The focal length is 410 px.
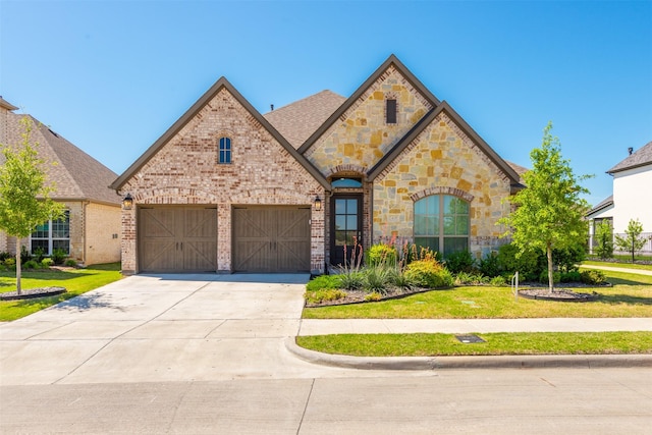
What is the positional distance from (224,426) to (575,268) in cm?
1326

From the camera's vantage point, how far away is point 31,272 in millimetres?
16406

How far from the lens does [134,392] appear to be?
5.22 metres

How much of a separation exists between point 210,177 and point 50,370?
9.51 metres

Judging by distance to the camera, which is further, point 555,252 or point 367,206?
point 367,206

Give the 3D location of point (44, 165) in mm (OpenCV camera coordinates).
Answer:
(-13680, -2523, 20125)

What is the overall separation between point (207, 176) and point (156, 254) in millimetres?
3472

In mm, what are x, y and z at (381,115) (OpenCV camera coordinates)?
(2209, -4053, 16484)

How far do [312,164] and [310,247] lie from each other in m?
3.08

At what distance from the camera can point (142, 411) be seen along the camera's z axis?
15.5 ft

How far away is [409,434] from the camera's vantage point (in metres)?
4.20

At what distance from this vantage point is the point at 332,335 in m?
7.35

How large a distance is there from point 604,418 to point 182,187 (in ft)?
44.3

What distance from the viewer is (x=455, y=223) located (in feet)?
49.3

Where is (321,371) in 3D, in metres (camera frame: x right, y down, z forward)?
(-0.07, 2.22, 5.98)

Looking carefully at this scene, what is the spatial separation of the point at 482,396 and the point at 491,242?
10.7m

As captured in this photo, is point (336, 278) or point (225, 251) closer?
point (336, 278)

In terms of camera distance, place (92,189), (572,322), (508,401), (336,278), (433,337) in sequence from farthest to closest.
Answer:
(92,189)
(336,278)
(572,322)
(433,337)
(508,401)

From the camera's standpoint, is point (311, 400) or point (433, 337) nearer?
point (311, 400)

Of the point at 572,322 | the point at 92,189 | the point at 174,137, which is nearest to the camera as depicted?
the point at 572,322

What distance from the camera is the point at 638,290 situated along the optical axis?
12.3 meters

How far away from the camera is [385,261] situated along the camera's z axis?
13.1 metres

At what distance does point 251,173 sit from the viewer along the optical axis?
14.9 metres
